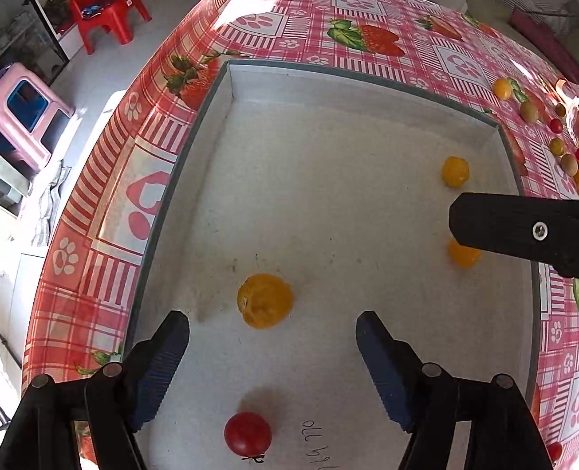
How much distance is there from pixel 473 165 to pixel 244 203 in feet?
0.57

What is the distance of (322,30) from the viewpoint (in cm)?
23.5

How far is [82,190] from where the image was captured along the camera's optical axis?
102 mm

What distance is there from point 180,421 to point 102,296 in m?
0.08

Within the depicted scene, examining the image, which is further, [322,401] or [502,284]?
[502,284]

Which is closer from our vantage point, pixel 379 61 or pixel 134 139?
pixel 134 139

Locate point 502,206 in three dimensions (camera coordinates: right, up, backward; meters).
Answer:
(0.068, 0.010, -0.068)

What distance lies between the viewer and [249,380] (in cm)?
11.7

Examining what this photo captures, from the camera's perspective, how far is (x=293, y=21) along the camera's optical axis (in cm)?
24.3

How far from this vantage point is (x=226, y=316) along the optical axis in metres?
0.13

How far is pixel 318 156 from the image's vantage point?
16.5 cm

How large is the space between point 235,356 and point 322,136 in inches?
5.56

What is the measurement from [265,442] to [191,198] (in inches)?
5.10

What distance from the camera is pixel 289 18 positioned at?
0.808 ft

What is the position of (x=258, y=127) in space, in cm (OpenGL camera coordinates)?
(-2.0, 7.2, -17.3)

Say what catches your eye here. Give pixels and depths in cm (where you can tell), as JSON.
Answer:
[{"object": "shallow white tray", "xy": [358, 72], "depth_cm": 15.3}, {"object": "red chair", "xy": [110, 13]}, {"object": "pink stool", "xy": [25, 112]}, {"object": "yellow fruit", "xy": [265, 301], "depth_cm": 11.2}, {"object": "red tomato", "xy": [248, 432], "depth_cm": 9.3}]

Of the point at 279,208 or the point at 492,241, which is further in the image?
the point at 279,208

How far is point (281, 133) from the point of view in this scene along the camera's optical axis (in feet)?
0.56
